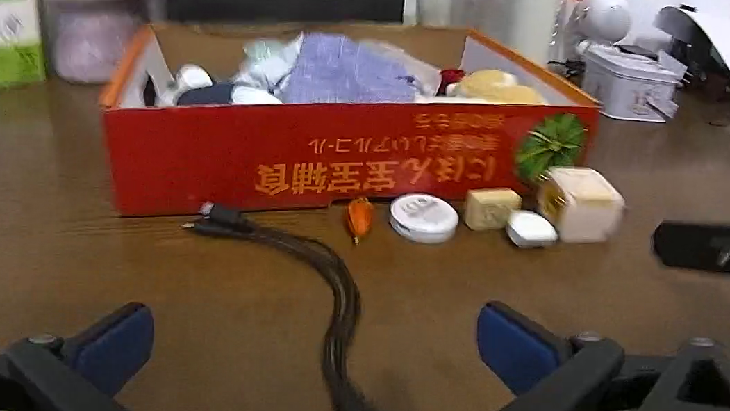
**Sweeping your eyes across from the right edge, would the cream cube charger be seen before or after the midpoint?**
before

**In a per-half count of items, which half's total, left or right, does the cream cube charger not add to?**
left

